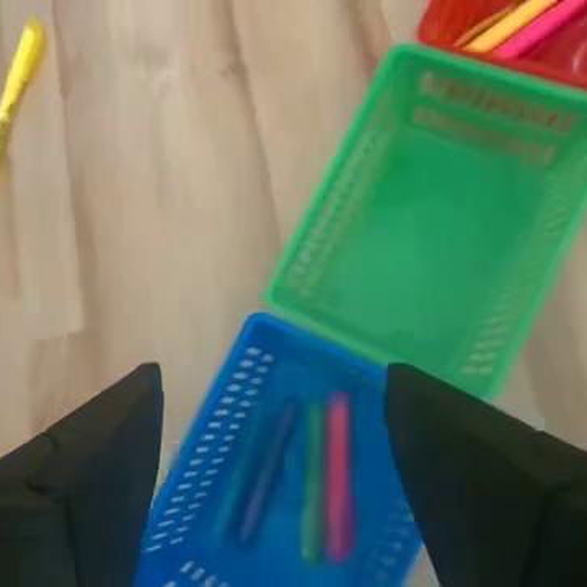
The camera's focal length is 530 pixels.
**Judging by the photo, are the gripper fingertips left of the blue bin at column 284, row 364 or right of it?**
left

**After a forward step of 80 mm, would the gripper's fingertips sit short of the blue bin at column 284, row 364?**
yes

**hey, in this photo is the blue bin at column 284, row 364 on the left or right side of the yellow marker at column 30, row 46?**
right

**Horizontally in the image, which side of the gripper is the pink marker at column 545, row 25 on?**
right

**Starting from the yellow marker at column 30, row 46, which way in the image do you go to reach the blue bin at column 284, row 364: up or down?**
down

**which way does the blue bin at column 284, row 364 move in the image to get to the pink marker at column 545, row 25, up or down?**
up

